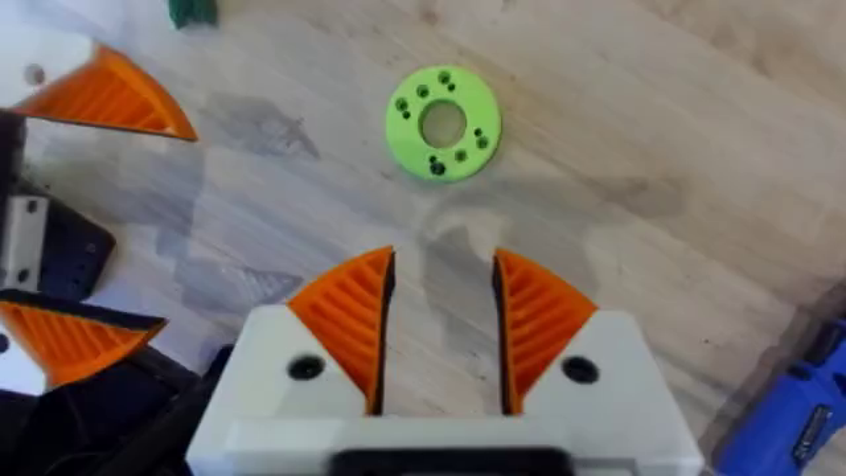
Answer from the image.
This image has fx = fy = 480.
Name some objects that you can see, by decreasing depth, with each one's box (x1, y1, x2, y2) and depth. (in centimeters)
- green ring: [386, 65, 502, 182]; 37.4 cm
- blue power tool: [715, 319, 846, 476]; 35.0 cm

